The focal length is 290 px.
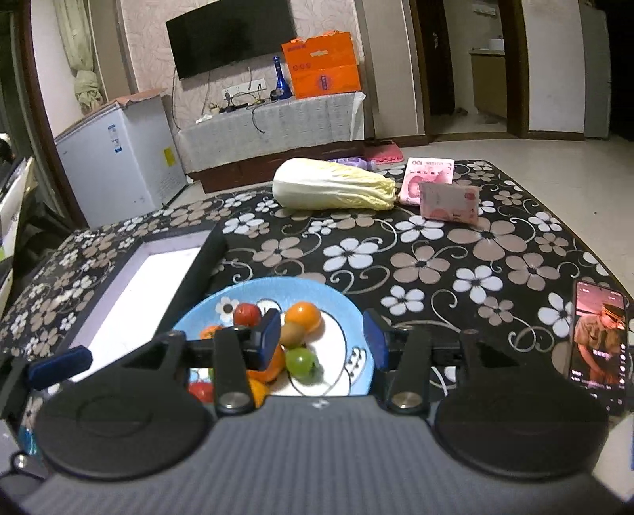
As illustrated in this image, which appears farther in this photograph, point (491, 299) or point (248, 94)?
point (248, 94)

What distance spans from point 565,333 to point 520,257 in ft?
0.416

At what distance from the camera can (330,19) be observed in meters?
1.650

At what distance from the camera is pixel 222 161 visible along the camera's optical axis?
186.7cm

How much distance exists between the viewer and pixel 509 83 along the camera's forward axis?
1.958 metres

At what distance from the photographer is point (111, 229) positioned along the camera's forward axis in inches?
25.38

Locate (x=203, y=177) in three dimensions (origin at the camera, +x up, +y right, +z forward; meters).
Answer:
(0.472, -0.838, 1.943)

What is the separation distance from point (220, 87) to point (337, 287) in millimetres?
2177

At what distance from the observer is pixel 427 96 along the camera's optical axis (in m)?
1.939

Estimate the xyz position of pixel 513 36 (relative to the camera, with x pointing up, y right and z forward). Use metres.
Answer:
(1.740, 1.609, 1.603)

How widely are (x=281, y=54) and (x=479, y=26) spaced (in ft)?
8.135

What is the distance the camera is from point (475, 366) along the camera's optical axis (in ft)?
0.216

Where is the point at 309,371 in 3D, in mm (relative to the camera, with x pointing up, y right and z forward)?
(-105, -10, 225)

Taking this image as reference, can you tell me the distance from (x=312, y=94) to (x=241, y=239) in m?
1.481

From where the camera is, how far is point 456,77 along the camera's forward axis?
9.118 ft

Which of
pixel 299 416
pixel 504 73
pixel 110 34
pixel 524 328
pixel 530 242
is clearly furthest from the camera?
pixel 504 73

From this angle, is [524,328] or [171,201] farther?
[171,201]

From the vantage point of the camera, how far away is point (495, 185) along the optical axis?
0.477 metres

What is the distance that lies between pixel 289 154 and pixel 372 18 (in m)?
1.175

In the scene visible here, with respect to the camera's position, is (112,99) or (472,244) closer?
(472,244)

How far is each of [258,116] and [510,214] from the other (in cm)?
163.3

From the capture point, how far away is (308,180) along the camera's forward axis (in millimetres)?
460

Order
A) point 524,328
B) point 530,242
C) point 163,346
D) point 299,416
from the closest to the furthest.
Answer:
point 299,416, point 163,346, point 524,328, point 530,242
